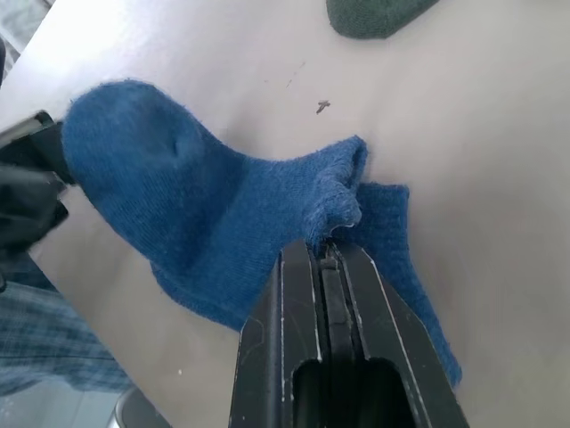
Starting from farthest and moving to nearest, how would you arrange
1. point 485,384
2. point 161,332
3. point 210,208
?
point 161,332, point 210,208, point 485,384

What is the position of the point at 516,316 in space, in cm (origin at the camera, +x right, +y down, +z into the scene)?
(7.8, 3.4, 11.5)

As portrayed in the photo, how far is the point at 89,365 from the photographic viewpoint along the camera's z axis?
1.409 feet

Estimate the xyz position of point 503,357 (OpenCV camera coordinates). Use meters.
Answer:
(0.073, 0.047, 0.113)

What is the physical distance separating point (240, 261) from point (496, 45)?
0.14 m

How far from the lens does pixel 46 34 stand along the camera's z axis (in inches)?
17.34

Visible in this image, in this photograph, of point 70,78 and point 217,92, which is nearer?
point 217,92

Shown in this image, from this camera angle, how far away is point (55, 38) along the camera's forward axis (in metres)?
0.42

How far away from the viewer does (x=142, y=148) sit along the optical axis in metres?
0.13

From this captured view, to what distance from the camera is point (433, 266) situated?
0.13m

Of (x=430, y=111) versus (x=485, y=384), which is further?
(x=430, y=111)

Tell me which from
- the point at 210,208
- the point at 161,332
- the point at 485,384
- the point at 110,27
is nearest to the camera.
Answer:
the point at 485,384

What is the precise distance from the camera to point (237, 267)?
14.0 cm

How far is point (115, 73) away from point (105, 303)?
0.680ft

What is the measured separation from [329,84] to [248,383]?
0.17 m

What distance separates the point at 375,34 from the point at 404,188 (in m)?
0.09

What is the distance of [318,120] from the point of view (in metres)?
0.18

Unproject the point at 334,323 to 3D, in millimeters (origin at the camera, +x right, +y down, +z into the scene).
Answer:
(10, 20, 63)

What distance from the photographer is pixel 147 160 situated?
0.13 m

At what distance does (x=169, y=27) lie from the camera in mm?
289

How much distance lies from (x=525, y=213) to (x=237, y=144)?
5.71 inches

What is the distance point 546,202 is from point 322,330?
0.351 feet

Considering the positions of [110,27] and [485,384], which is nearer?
[485,384]
